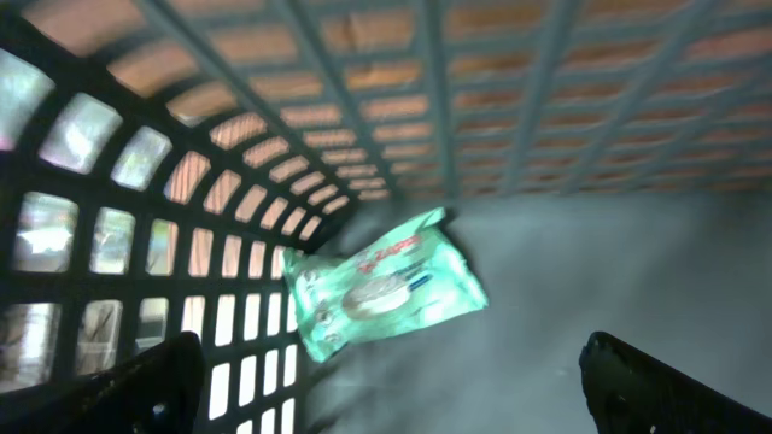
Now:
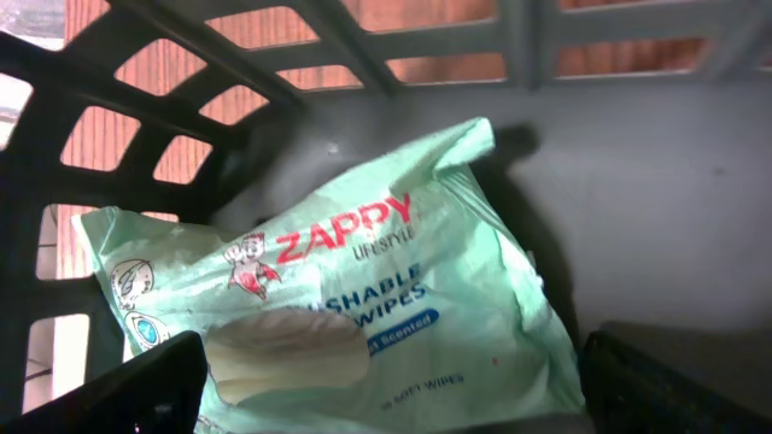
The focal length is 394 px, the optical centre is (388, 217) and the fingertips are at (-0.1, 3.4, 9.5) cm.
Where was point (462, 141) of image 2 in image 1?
[433, 216]
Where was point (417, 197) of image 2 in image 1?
[422, 235]
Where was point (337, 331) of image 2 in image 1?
[397, 284]
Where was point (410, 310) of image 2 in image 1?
[421, 275]
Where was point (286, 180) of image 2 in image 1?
[350, 234]
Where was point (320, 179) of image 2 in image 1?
[367, 232]
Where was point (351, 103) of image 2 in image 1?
[380, 201]
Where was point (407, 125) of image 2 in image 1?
[406, 209]
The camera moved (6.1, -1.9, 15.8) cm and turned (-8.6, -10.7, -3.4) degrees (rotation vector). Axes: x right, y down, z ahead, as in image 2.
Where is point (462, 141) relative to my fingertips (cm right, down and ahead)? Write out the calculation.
Same point in image 1: (433, 216)
Lens distortion: small
With the camera's turn undone = (433, 216) rotated by (8.6, 10.7, 3.4) degrees = (513, 160)
Shift in x = 513 - 462 = 51 px
Pixels from centre = 513 - 388 = 125 px
Depth = (focal length × move right - pixels from centre × move ahead) / shift = (394 × 6.1 - 125 × 15.8) / 51 = (2403.4 - 1975) / 51 = 428.4 / 51 = 8.4 cm
Right of the camera = (x - centre x) × depth / focal length = (462 - 388) × 8.4 / 394 = 1.6 cm
Down from the camera = (y - centre y) × depth / focal length = (141 - 217) × 8.4 / 394 = -1.6 cm
Offset = (right, down, depth) - fingertips = (1.6, -1.6, 8.4) - (-0.1, 3.4, 9.5) = (1.7, -5.0, -1.1) cm
Between the fingers? no
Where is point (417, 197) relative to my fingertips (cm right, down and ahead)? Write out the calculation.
Same point in image 1: (422, 235)
Lens distortion: small
With the camera's turn undone = (422, 235) rotated by (8.6, 10.7, 3.4) degrees = (499, 179)
Shift in x = 499 - 417 = 82 px
Pixels from centre = 499 - 388 = 111 px
Depth = (focal length × move right - pixels from centre × move ahead) / shift = (394 × 6.1 - 111 × 15.8) / 82 = (2403.4 - 1753.8) / 82 = 649.6 / 82 = 7.9 cm
Right of the camera = (x - centre x) × depth / focal length = (417 - 388) × 7.9 / 394 = 0.6 cm
Down from the camera = (y - centre y) × depth / focal length = (197 - 217) × 7.9 / 394 = -0.4 cm
Offset = (right, down, depth) - fingertips = (0.6, -0.4, 7.9) - (-0.1, 3.4, 9.5) = (0.7, -3.8, -1.6) cm
Between the fingers? no
